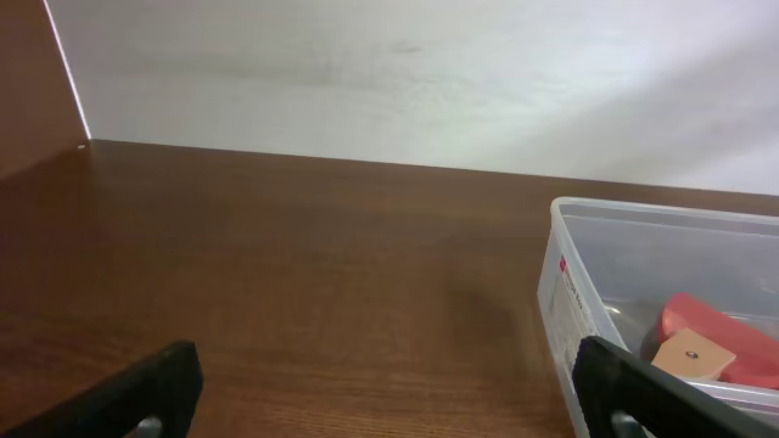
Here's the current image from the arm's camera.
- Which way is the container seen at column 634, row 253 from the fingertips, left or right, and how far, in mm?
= right 214
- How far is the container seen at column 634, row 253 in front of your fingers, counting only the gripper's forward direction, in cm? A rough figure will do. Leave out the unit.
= 23
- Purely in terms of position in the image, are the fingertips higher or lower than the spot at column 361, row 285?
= lower
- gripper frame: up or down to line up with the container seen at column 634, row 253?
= down
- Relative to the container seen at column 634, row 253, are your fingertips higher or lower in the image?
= lower
